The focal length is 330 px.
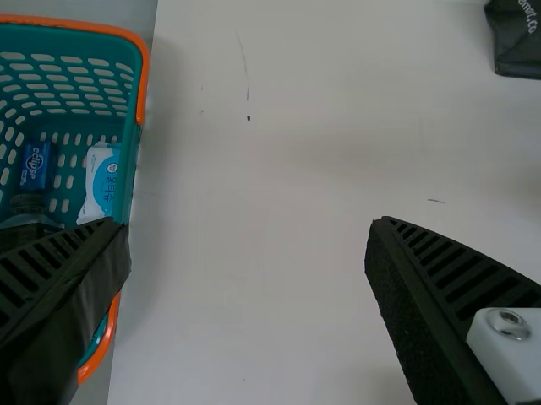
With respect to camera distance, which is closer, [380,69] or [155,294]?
[155,294]

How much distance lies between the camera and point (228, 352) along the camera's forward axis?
1.124 feet

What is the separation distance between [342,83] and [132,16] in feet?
1.203

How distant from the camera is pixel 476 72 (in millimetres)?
473

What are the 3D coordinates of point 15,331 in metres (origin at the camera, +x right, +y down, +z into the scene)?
(-0.051, 0.027, 0.065)

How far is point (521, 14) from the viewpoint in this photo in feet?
1.483

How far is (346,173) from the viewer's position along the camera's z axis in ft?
1.346

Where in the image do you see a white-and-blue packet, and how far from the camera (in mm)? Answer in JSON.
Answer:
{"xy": [103, 181], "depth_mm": 463}

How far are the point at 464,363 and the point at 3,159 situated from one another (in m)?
0.587

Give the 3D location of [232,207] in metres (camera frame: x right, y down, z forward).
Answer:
(-0.044, 0.012, 0.384)

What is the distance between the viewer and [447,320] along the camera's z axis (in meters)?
0.071

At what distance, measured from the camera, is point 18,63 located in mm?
418

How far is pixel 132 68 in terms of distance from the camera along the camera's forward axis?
0.406 m

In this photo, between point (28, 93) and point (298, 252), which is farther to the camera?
point (28, 93)

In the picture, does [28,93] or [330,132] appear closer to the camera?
[330,132]

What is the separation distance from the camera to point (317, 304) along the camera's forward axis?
365mm

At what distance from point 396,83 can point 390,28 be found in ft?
0.309

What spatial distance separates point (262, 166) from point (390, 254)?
1.037 feet

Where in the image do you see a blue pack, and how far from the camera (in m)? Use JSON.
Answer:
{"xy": [35, 166], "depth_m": 0.485}
